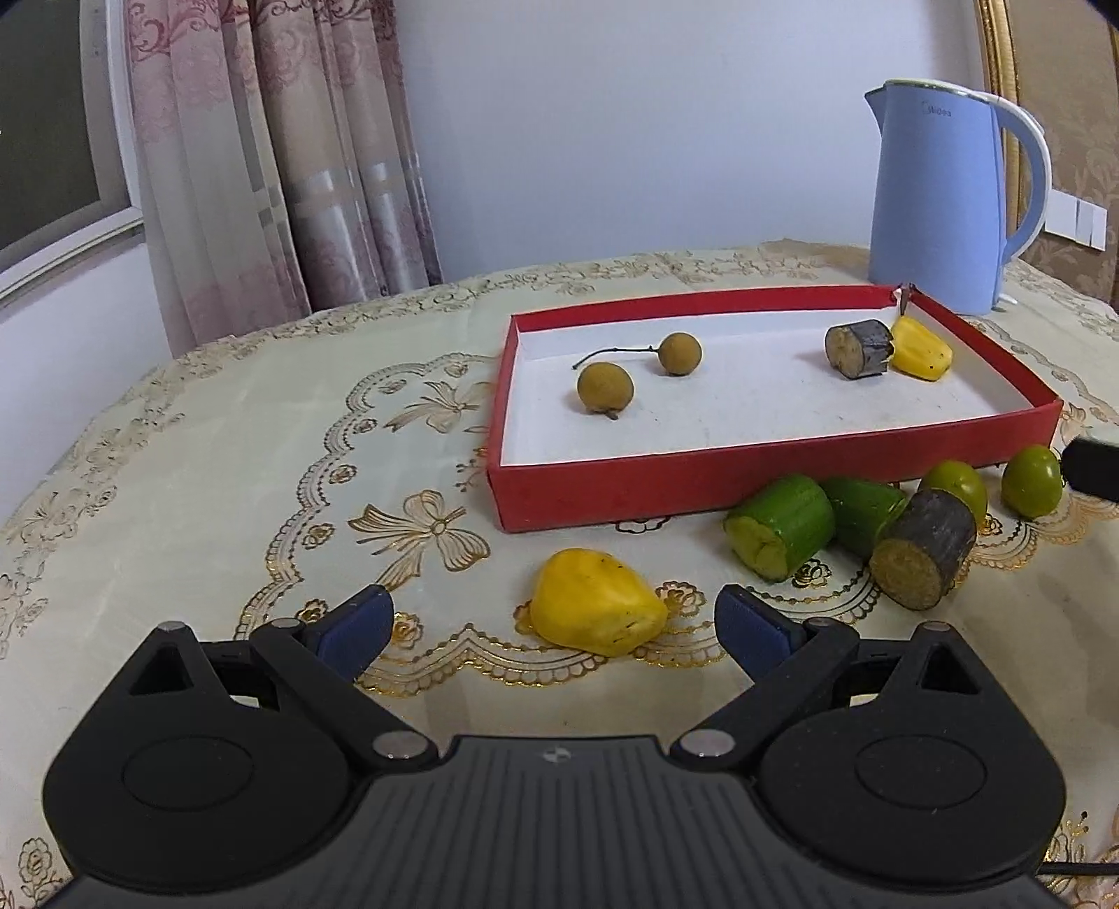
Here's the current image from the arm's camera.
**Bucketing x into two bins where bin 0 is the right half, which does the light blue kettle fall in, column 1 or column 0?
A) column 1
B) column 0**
B)

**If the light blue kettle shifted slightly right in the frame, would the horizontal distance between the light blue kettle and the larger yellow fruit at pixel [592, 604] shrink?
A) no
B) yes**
A)

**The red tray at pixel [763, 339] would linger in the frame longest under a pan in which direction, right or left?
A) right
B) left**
A)

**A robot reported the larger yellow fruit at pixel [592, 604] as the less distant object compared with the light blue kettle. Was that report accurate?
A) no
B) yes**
B)

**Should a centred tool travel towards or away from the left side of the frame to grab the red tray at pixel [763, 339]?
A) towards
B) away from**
B)

